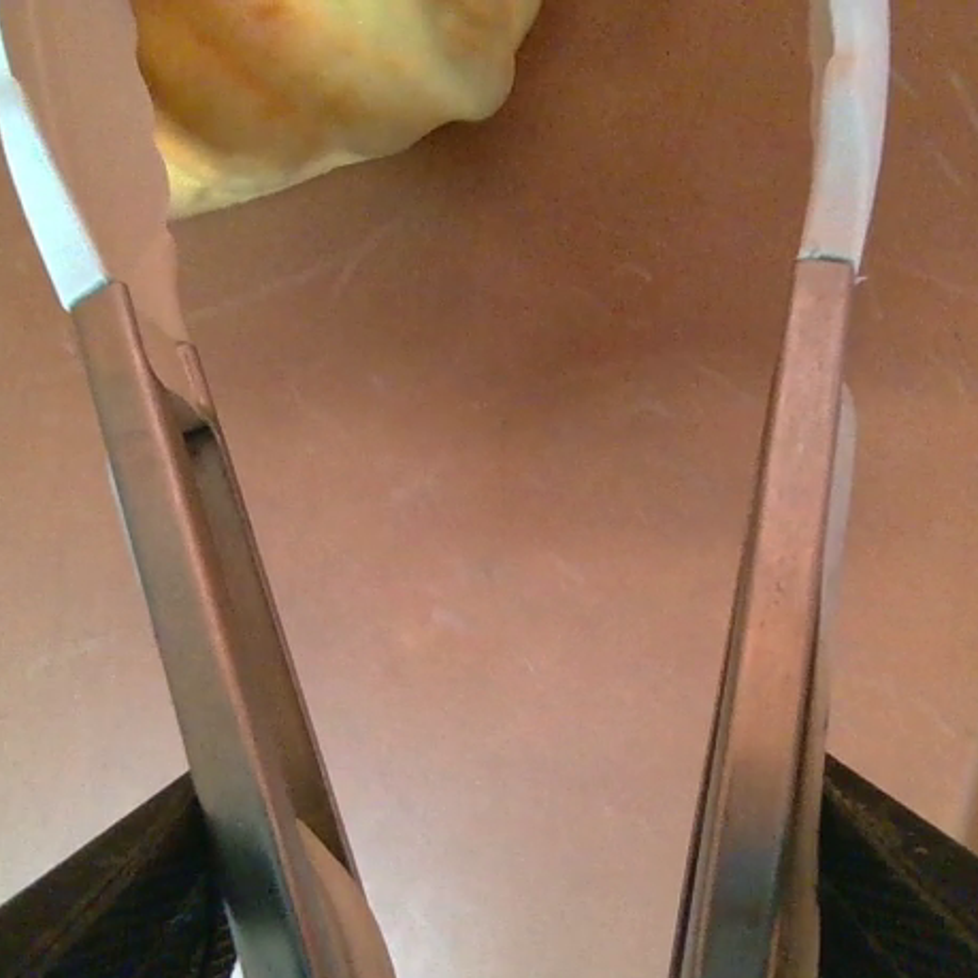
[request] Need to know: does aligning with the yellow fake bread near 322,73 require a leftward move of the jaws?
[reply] yes
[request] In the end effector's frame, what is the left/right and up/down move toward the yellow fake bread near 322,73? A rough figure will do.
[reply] left by 3 cm, up by 8 cm
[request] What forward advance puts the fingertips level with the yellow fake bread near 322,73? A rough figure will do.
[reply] 9 cm
